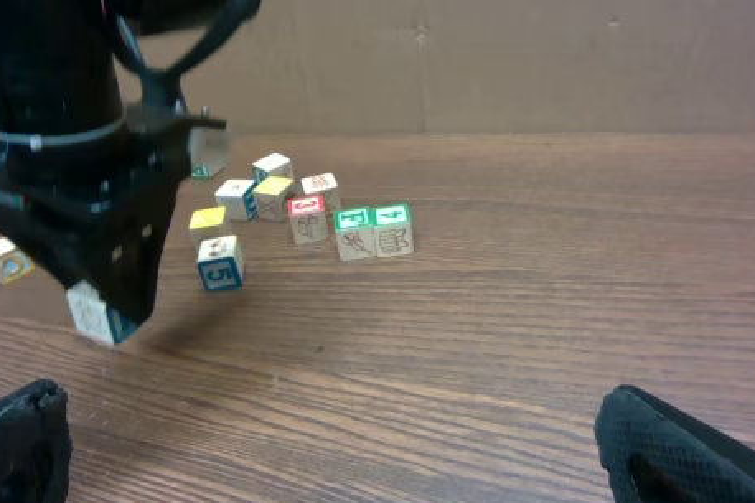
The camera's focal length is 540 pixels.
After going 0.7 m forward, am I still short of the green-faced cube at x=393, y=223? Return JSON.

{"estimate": false}

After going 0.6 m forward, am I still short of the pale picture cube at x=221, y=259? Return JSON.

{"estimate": false}

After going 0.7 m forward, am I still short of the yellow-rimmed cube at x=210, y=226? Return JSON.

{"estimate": false}

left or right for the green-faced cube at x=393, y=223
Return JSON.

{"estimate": "right"}

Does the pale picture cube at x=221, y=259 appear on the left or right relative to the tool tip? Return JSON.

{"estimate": "left"}

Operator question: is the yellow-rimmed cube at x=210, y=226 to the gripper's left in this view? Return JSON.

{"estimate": true}

